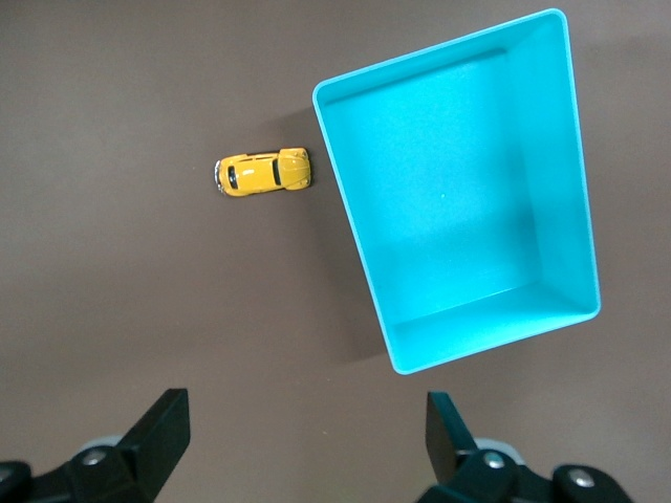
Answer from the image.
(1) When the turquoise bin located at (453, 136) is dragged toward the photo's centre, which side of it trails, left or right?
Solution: Right.
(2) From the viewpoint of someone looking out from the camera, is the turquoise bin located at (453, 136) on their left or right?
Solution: Right.
